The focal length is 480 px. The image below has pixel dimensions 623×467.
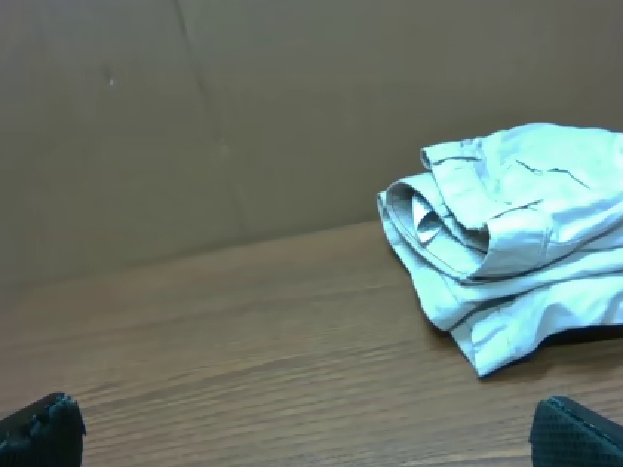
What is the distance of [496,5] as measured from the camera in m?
0.524

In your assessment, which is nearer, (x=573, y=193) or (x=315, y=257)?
(x=573, y=193)

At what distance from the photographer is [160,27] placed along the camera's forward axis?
0.523 metres

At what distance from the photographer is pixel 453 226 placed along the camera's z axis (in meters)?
0.435

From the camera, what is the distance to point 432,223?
0.463m

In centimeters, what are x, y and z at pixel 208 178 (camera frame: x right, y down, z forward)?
(-13.0, -6.9, 60.5)

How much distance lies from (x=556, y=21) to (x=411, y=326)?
38.3 centimetres

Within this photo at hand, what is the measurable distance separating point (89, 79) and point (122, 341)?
0.297m

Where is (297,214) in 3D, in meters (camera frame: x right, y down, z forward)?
(-0.018, -0.025, 0.632)

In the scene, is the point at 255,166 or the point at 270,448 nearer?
the point at 270,448

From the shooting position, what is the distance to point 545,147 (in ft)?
1.588

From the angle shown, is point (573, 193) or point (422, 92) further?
point (422, 92)

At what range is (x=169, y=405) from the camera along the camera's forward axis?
38.4cm

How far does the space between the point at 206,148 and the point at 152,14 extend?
15.7cm

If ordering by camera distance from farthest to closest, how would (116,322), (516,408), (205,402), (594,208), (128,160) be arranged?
1. (128,160)
2. (116,322)
3. (205,402)
4. (594,208)
5. (516,408)

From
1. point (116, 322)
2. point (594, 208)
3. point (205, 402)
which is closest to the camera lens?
point (594, 208)

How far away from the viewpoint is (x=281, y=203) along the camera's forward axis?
2.050ft

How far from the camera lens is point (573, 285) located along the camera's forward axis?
0.325 meters

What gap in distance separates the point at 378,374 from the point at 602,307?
0.161m

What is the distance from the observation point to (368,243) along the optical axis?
57.9 centimetres

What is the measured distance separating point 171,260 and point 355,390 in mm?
376

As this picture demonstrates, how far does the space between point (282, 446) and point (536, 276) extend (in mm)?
212

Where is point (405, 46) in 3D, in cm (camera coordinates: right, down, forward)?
(10.5, -20.8, 54.0)
